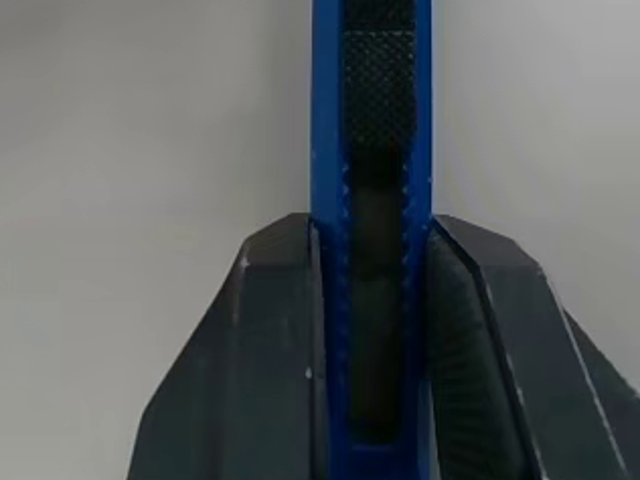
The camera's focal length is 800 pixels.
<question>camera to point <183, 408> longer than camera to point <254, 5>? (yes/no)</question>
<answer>No</answer>
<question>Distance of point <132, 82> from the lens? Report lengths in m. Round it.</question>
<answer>Roughly 0.11 meters</answer>
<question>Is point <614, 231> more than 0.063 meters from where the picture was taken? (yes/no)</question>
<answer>Yes</answer>
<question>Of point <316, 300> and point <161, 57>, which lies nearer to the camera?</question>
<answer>Point <316, 300></answer>
